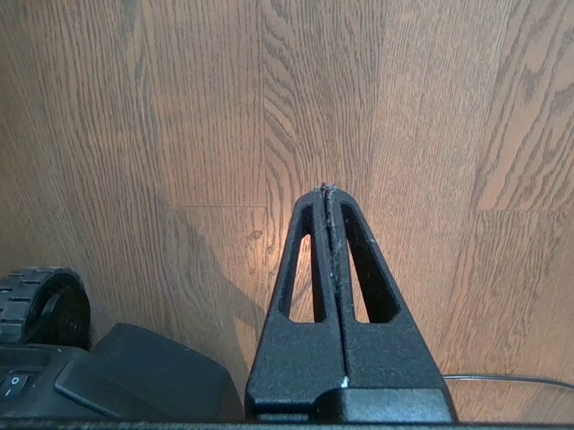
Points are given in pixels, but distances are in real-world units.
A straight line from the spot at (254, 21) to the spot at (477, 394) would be 599 millimeters long.
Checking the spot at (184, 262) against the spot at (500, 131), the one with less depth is the spot at (500, 131).
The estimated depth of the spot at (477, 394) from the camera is 575 millimeters.
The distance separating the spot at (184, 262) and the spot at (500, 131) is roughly 417 millimeters.
